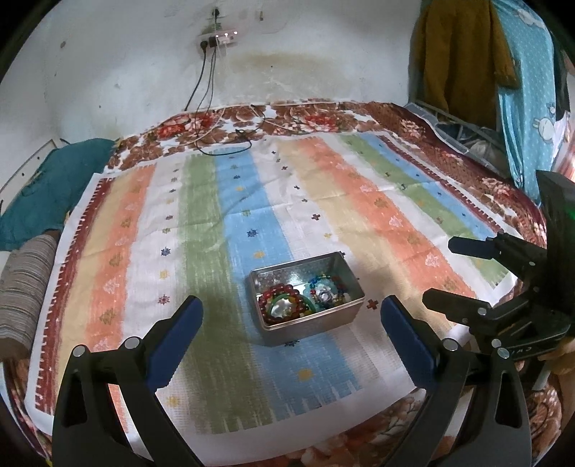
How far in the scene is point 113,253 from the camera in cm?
38.2

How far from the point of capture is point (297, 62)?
83.6 cm

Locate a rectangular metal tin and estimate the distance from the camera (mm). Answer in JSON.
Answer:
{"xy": [313, 322], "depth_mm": 268}

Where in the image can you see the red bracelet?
(284, 300)

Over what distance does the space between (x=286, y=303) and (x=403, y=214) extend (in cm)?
38.3

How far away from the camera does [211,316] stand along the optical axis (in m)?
0.310

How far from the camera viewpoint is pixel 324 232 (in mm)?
453

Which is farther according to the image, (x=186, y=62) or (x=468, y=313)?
(x=186, y=62)

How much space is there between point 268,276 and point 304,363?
0.137m

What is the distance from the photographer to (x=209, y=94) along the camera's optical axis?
32.66 inches

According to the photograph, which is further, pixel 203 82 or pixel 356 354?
pixel 203 82

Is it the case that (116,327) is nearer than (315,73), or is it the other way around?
(116,327)

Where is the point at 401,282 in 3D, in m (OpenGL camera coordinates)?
(0.202, -0.083, -0.366)

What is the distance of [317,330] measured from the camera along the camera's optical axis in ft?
0.952

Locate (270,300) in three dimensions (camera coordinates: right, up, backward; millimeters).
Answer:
(-32, -98, -332)

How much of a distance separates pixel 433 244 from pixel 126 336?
641 millimetres

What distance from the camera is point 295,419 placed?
0.202m

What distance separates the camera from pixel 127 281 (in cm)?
33.8

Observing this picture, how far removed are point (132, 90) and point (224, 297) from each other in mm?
1050
